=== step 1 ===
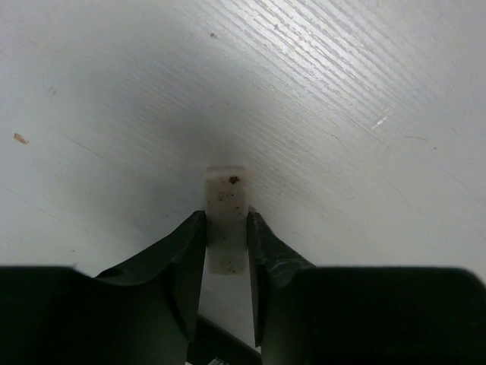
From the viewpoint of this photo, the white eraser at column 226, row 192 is 14 cm away.
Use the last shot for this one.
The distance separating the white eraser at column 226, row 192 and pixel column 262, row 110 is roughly 4 cm.
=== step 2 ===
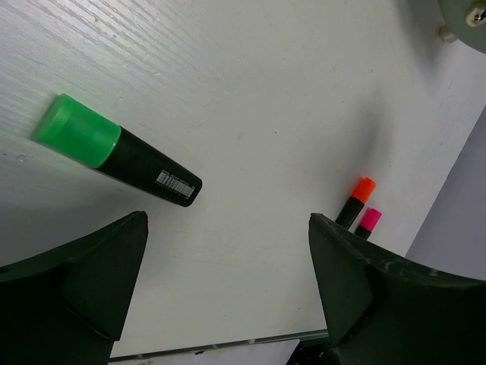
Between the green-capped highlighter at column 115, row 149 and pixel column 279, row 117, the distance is 14 cm.
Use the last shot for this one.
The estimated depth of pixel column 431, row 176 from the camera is 60 cm.
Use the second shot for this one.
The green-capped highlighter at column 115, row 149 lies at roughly 16 cm from the camera.
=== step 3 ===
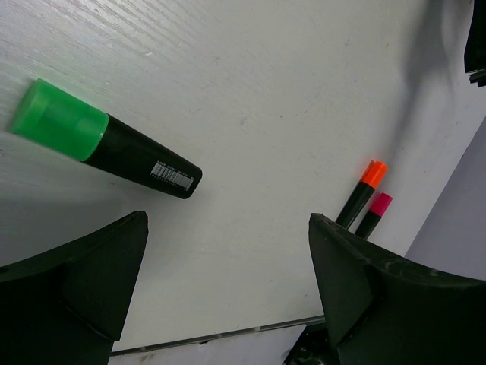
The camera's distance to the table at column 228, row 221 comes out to 25 cm.
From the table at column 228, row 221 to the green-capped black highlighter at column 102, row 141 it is 13 cm.
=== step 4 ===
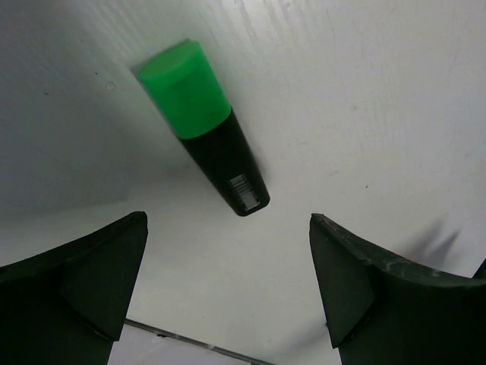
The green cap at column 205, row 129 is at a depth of 13 cm.
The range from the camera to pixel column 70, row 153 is 13 cm.
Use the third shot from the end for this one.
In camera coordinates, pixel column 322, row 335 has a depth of 52 cm.
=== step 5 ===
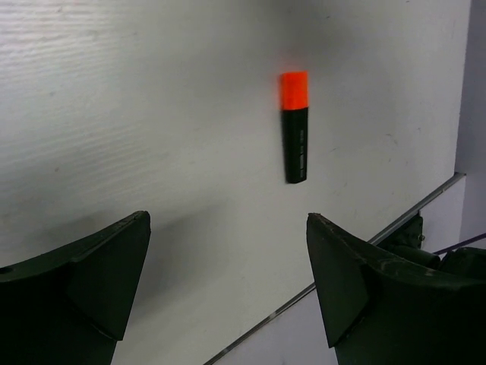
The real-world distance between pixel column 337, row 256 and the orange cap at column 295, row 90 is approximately 20 cm.
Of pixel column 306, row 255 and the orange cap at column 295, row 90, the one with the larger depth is pixel column 306, row 255.
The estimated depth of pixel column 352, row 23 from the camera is 31 cm.
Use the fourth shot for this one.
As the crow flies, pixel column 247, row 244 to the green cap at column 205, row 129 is 12 cm.
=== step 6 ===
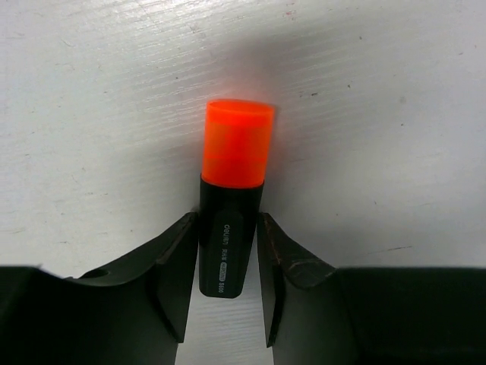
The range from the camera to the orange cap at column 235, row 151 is 12 cm.
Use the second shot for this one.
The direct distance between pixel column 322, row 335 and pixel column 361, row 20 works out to 49 cm.
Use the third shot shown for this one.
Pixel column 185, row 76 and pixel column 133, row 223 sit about 9 cm from each other.
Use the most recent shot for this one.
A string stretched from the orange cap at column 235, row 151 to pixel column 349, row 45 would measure 6 cm.
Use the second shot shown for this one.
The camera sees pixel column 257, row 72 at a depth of 22 cm.
